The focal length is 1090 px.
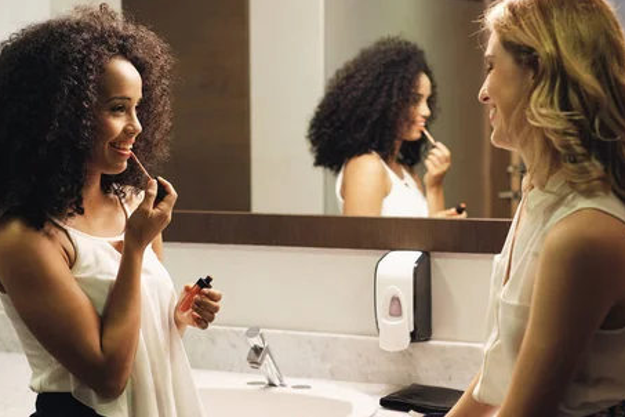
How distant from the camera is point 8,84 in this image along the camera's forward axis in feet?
5.22

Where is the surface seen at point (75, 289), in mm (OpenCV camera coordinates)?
(-335, 114, 1537)

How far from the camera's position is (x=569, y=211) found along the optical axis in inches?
49.5

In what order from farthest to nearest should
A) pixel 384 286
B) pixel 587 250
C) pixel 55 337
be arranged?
pixel 384 286, pixel 55 337, pixel 587 250

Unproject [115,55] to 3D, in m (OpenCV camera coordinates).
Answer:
(-0.30, -0.23, 1.67)

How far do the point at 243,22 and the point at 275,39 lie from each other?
0.09m

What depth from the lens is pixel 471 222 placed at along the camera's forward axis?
214 cm

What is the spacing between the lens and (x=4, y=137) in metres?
1.56

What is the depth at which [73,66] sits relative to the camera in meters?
1.60

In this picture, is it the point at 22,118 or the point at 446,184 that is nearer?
the point at 22,118

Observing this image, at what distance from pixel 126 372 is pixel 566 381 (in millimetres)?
641

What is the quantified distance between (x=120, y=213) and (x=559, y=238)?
0.77m

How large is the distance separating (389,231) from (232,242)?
1.19 feet

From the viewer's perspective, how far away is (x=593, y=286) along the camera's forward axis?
122cm

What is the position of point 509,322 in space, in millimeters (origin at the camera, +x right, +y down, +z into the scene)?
(244, 141, 1341)

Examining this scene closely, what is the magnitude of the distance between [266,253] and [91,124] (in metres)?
0.80

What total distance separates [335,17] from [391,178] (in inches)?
15.9

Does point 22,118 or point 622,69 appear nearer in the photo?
point 622,69

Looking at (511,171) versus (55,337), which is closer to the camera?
(55,337)

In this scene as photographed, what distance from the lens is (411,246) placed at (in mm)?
2183

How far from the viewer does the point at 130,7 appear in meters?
2.54

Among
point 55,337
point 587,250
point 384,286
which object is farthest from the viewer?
point 384,286

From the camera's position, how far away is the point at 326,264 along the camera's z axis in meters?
2.28
